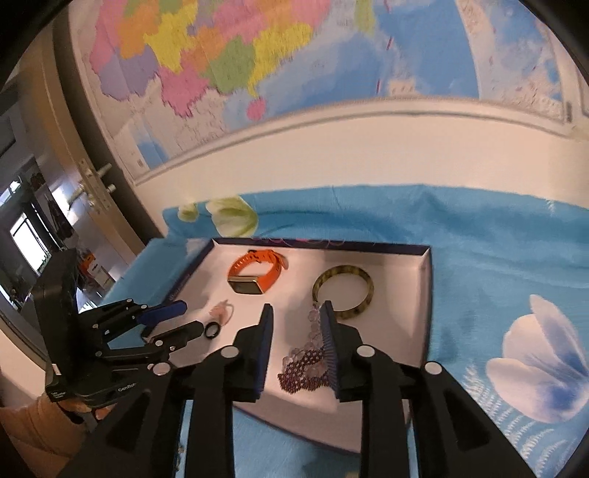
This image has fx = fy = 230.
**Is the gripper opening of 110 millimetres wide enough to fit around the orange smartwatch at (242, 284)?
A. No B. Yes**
B

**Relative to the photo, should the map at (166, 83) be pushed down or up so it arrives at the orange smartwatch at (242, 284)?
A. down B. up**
A

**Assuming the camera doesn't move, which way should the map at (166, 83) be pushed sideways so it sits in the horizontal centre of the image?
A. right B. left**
A

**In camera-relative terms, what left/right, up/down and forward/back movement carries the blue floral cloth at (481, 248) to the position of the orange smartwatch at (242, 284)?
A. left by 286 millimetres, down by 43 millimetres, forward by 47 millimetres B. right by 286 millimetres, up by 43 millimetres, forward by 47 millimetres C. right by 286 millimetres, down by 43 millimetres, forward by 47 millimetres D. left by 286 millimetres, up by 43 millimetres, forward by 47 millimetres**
A

